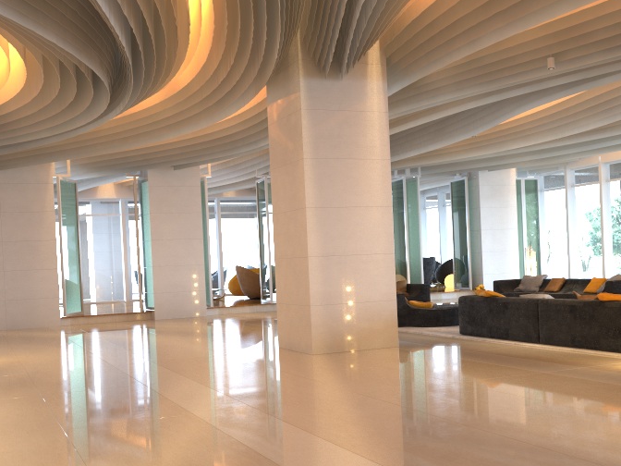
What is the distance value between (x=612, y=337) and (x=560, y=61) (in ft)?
12.2

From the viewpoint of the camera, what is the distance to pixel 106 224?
26.5 meters

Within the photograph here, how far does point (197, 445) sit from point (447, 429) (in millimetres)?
1689

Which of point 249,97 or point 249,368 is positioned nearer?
point 249,368

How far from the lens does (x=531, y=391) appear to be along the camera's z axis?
269 inches

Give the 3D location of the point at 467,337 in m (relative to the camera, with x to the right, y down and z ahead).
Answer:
(2.22, 1.49, 11.50)

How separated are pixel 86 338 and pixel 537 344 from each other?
821 cm

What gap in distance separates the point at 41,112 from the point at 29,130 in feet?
2.64

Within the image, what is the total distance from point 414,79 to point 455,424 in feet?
20.6

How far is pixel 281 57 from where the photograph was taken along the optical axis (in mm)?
10476

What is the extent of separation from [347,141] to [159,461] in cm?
646

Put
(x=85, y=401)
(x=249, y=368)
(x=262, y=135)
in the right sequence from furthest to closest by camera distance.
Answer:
(x=262, y=135) → (x=249, y=368) → (x=85, y=401)

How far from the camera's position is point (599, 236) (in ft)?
73.0

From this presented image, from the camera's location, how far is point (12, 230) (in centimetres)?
1841

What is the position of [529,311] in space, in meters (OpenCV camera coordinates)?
(2.80, 1.00, 10.39)

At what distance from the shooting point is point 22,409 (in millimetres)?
7234

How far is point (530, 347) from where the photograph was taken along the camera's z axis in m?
10.1

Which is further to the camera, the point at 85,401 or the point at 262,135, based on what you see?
the point at 262,135

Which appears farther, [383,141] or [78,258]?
[78,258]

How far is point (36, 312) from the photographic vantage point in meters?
18.5

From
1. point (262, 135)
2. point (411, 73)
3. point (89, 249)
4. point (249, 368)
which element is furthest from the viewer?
point (89, 249)

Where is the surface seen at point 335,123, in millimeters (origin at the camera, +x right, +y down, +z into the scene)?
(331, -1409, 10668)

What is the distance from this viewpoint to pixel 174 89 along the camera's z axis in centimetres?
1304
